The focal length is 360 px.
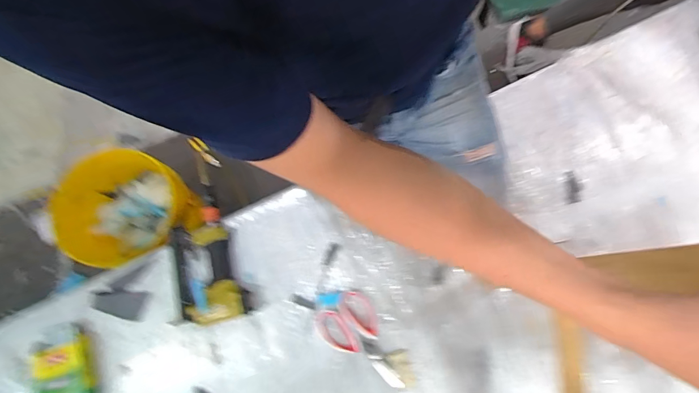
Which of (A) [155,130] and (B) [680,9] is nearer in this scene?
(B) [680,9]

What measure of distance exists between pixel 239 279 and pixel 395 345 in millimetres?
312

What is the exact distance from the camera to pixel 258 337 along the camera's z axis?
0.677 meters

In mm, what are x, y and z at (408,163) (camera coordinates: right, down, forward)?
(50, -27, 304)

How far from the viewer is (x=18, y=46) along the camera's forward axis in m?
0.185

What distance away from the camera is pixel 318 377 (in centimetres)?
67.0

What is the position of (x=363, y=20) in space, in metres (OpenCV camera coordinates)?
(0.011, -0.144, 0.295)

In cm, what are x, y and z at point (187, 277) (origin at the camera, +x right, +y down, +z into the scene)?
(-29.8, 15.0, 67.9)

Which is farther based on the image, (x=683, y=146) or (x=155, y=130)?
(x=155, y=130)

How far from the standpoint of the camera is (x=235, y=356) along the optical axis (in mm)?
672

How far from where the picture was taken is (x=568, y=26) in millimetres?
1235

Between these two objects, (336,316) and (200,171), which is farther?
(200,171)

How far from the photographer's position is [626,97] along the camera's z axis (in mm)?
771

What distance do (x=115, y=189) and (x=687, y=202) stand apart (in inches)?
60.19

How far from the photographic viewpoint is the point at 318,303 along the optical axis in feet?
2.249

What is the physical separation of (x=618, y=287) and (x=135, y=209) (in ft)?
4.387

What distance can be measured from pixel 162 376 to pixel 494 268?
0.726 m

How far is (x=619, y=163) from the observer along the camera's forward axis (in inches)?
29.20

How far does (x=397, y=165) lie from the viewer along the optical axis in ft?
0.987

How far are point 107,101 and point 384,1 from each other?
0.687ft

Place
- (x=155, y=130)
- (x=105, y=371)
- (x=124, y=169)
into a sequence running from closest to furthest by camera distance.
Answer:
(x=105, y=371), (x=124, y=169), (x=155, y=130)

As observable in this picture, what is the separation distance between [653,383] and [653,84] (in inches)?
23.57

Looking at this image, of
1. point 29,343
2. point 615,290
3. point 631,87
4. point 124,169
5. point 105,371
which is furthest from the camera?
point 124,169
